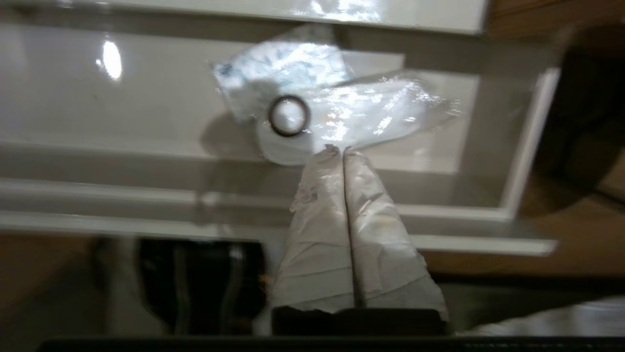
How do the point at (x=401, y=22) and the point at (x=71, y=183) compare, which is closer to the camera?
the point at (x=401, y=22)
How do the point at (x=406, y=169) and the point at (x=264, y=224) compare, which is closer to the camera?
the point at (x=264, y=224)
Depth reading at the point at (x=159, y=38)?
Its depth is about 19 in.
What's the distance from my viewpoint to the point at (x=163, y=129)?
Looks like 21 in.
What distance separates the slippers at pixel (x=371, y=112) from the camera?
The depth is 19 in.
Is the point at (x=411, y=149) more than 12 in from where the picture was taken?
yes
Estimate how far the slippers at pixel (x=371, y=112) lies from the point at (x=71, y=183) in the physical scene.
Just about 17 in.
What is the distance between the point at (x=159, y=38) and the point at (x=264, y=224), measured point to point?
Around 13 in.
